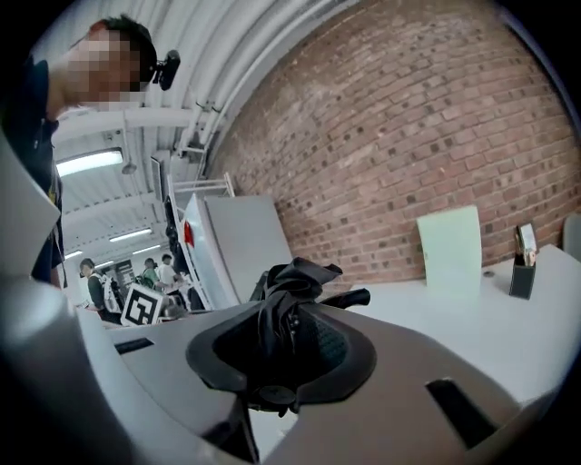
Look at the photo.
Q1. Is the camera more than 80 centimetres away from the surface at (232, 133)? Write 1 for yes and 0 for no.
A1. 1

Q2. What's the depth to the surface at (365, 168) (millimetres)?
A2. 607 millimetres

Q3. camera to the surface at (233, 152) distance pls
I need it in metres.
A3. 1.291 metres

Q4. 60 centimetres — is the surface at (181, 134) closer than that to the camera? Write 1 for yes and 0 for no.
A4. 0

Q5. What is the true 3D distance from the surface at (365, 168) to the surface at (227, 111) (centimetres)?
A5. 147.5 centimetres

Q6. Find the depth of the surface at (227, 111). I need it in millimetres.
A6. 1078 millimetres

